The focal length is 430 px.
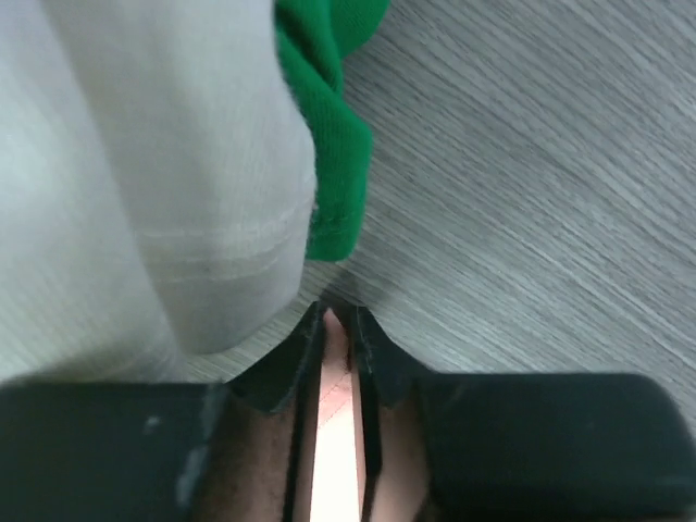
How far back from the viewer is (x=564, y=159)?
13.9 cm

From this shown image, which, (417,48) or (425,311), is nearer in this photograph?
(417,48)

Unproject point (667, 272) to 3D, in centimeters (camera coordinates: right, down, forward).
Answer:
(11.6, 0.3, 15.3)

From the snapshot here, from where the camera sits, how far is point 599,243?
0.149m

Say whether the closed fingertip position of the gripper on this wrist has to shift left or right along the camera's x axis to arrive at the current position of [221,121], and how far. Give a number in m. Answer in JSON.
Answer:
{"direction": "left", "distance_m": 0.019}

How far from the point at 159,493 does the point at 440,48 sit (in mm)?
134

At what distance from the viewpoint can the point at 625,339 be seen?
162mm

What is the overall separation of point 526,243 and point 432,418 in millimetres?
125

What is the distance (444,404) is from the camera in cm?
3.6

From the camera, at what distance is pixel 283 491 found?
0.064 metres

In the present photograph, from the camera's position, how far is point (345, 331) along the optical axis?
0.506ft

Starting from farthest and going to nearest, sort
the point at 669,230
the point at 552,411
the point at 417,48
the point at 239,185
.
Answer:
the point at 669,230 > the point at 417,48 > the point at 239,185 > the point at 552,411

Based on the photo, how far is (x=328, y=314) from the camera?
15.1 centimetres

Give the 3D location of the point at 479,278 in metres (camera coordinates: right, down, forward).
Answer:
(0.046, 0.006, 0.152)

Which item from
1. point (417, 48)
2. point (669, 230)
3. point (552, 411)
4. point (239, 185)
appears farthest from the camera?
point (669, 230)

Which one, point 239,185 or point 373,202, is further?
point 373,202

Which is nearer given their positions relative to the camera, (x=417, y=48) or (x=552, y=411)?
(x=552, y=411)

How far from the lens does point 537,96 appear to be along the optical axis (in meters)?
0.133

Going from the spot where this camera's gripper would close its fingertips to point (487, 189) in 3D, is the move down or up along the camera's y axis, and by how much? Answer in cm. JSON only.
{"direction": "up", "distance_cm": 4.3}

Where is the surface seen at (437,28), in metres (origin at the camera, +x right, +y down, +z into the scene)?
(0.026, -0.070, 0.126)

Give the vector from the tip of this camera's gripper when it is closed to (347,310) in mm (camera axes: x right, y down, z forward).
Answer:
(3, -1, 5)

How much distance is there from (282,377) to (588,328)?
0.128m

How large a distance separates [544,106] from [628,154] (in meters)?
0.034

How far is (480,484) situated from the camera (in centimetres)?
3.0

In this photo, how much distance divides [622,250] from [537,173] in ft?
0.144

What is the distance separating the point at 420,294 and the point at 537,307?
0.044m

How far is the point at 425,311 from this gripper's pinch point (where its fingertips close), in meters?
0.032
